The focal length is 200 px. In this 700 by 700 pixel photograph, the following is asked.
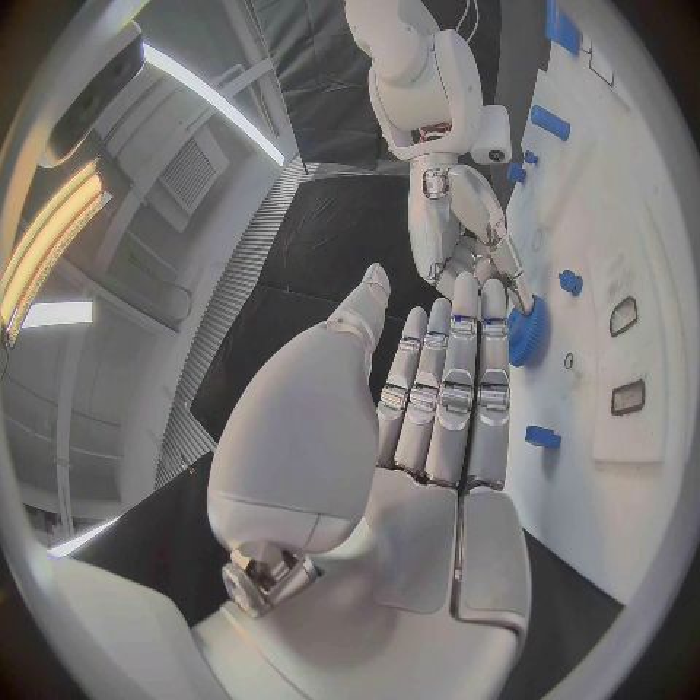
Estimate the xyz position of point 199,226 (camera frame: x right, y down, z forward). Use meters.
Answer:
(-1.814, -1.166, 1.725)

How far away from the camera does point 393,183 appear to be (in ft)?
3.283

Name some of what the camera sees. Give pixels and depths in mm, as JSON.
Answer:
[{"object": "gear", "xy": [525, 330], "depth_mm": 158}]

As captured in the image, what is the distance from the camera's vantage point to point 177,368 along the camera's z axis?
136.2cm

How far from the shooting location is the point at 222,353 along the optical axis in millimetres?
1097

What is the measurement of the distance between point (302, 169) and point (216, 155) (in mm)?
1191

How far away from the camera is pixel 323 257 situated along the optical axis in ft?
3.317

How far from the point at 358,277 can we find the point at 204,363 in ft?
4.156

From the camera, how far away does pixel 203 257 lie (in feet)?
5.209

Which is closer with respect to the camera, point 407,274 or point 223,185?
point 407,274

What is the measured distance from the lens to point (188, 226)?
5.664ft

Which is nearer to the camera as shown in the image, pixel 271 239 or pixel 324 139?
pixel 324 139

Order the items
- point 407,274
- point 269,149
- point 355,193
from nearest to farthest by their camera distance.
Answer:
point 407,274 → point 355,193 → point 269,149

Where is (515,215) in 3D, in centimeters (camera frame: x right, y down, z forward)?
(27.1, -18.4, 23.9)

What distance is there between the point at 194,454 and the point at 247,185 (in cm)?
213.7

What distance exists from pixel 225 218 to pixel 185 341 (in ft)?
3.591

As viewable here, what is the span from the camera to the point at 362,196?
3.408ft

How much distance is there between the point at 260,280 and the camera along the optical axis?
115.5 cm
